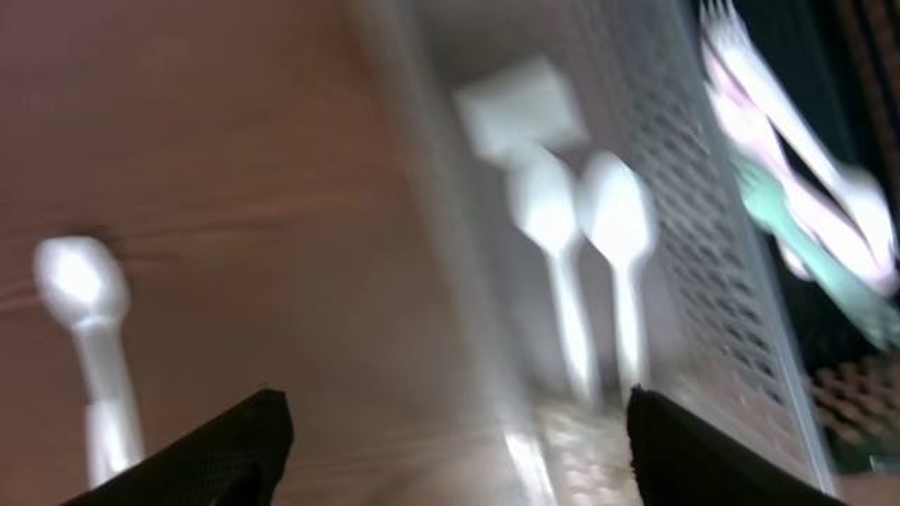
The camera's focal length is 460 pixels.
Turning the image 90 degrees counterclockwise, in which half would the white spoon at (616, 210) land, top or bottom?
Top
The white utensil at (854, 189) sits toward which compass direction, west or east, if this photo was taken with the camera level and looking south?
West
Passing an item from the spot of the white spoon at (616, 210) to the spot of the white utensil at (854, 189), which image direction does it move: right or left?
Right
